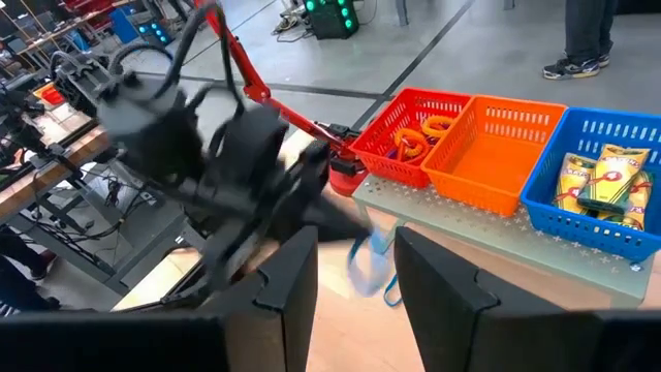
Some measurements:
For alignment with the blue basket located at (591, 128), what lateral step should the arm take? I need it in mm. right 285 millimetres
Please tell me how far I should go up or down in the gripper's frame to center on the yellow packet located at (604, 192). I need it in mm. down 63 millimetres
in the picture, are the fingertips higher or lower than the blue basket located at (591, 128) lower
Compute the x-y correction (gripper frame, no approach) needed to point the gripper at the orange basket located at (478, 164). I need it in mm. right 185 millimetres, then down 75 millimetres
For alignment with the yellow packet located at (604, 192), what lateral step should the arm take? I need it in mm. right 251 millimetres
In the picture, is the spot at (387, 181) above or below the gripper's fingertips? above
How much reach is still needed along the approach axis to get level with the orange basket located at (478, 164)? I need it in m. around 0.326 metres
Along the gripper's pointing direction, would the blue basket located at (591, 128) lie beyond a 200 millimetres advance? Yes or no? yes
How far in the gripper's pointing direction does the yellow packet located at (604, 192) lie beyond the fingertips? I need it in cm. around 19.8 centimetres
